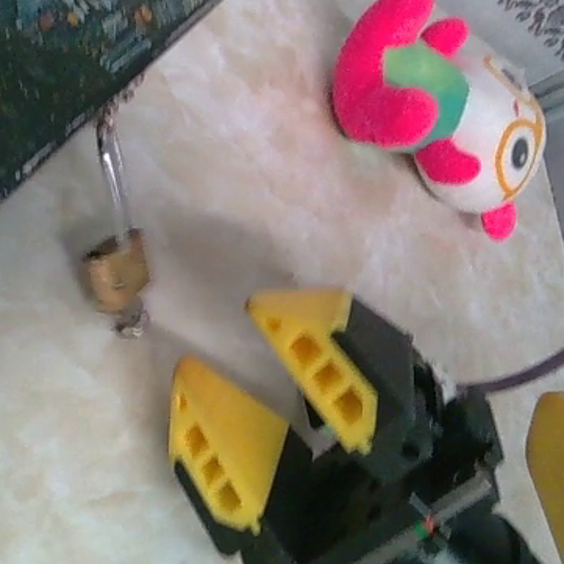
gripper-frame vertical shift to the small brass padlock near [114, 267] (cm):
down 6.7
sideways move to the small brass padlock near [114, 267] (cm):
left 4.5
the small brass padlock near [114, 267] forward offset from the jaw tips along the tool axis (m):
0.147
